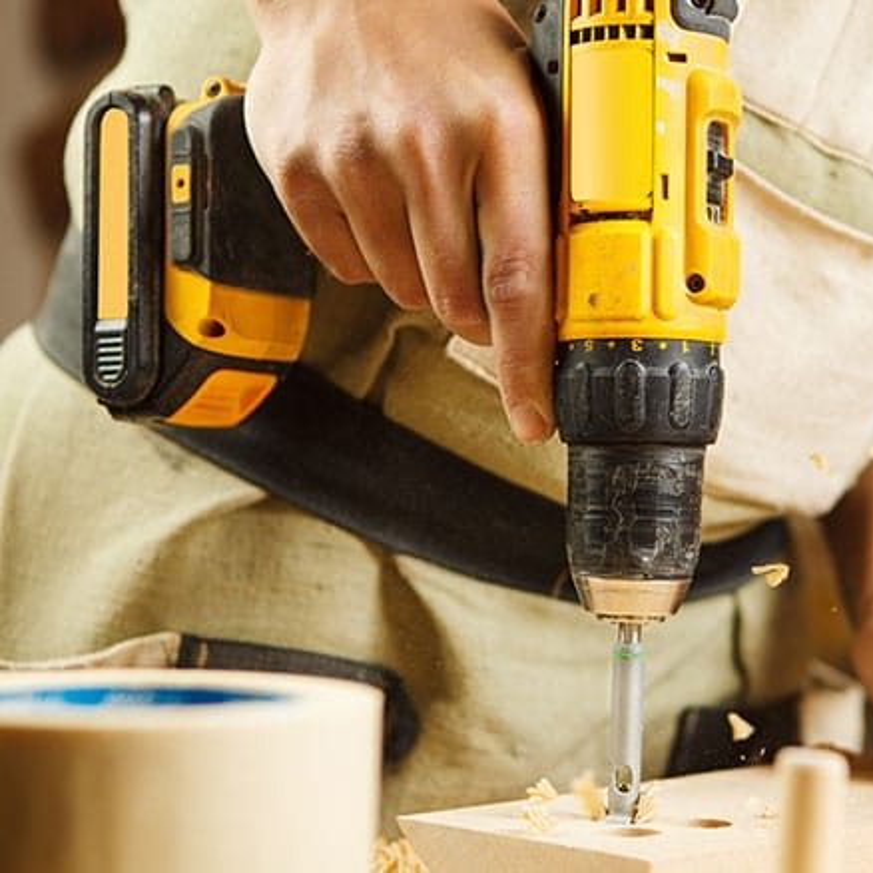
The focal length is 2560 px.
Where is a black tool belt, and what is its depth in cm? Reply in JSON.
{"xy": [387, 477], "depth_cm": 95.6}
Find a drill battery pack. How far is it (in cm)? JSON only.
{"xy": [186, 262], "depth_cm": 88.3}
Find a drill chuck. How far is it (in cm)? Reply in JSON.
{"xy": [636, 469], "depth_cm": 78.3}
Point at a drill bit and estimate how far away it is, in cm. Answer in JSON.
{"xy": [626, 722], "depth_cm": 80.7}
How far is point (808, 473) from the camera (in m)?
1.007
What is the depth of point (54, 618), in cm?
96.8
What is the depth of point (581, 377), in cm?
78.0
